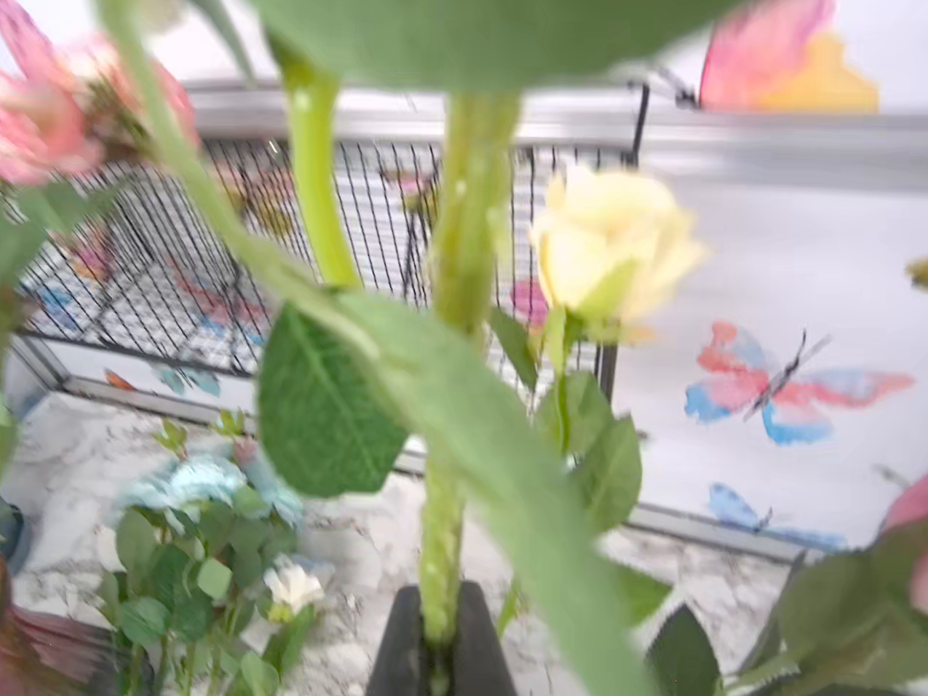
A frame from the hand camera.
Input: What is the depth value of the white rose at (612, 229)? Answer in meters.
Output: 0.186 meters or so.
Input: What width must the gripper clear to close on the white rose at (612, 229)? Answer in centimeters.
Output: Best guess: 5.7 centimeters.
